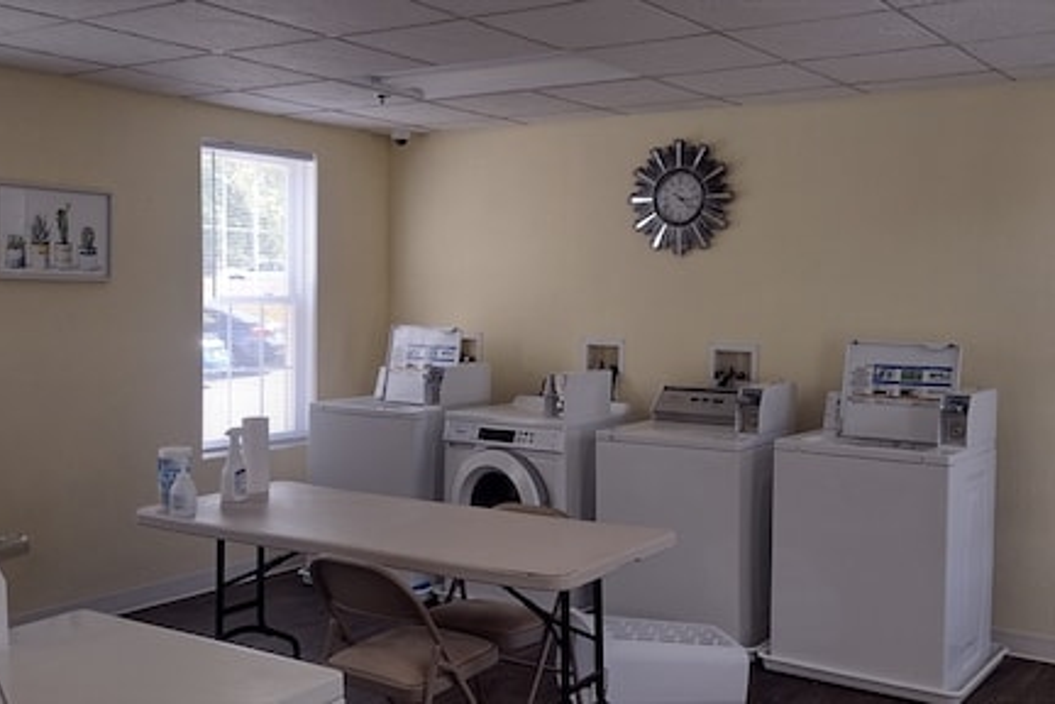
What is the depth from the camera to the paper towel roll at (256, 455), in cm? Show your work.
Edges: (256, 416), (257, 496)
Actual size across the view: about 27.5 cm
Apparent size = sqrt((257 - 256)^2 + (496 - 416)^2) = 80 px
Focal length: about 1200 px
Distance from the camera = focal length * actual size / apparent size = 1200 * 27.5 / 80 = 412.5 cm
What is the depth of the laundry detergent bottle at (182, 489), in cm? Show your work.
Edges: (186, 467), (181, 516)
Actual size across the view: about 16.1 cm
Apparent size = sqrt((186 - 181)^2 + (516 - 467)^2) = 49 px
Distance from the camera = focal length * actual size / apparent size = 1200 * 16.1 / 49 = 394.3 cm
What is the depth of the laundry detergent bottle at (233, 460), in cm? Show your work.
Edges: (234, 427), (233, 502)
Actual size across the view: about 25.1 cm
Apparent size = sqrt((234 - 233)^2 + (502 - 427)^2) = 75 px
Distance from the camera = focal length * actual size / apparent size = 1200 * 25.1 / 75 = 401.6 cm
